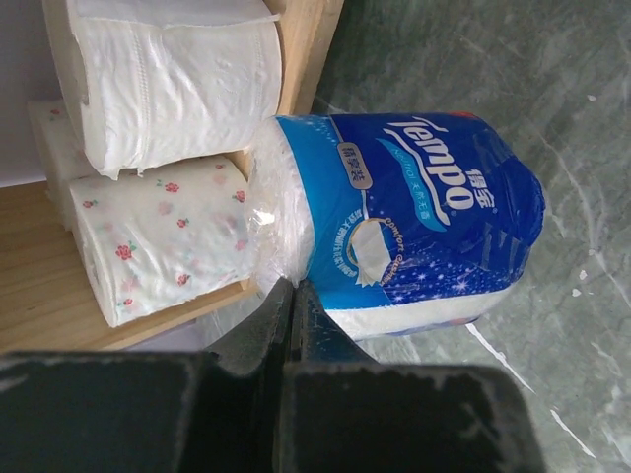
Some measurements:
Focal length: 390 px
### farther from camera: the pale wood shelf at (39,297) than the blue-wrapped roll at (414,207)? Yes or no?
yes

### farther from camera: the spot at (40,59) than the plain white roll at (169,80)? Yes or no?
yes

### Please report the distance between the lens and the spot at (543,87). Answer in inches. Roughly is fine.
around 7 inches

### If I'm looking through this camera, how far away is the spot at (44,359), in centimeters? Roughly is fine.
around 3 centimeters

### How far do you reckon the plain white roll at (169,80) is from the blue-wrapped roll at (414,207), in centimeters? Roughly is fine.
around 14 centimeters

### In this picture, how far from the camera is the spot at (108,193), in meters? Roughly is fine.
around 0.25 meters

